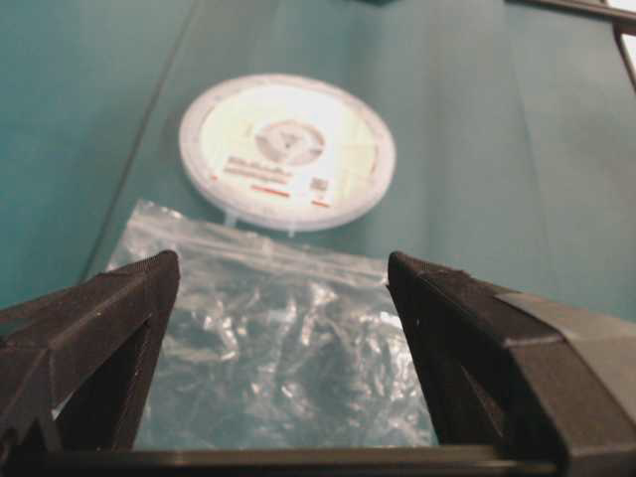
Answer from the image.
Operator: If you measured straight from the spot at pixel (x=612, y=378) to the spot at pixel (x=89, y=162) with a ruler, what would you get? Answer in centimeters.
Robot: Somewhere around 44.9 cm.
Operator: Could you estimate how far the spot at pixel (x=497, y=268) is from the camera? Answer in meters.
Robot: That's 0.461 m.
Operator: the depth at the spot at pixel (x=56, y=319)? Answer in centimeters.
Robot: 9.6 cm from the camera.
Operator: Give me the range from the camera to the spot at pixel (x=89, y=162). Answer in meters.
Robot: Approximately 0.474 m.
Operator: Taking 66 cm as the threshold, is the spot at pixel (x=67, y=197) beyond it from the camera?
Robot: no
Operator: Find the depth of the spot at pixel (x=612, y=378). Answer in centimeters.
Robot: It's roughly 8.0 cm from the lens.
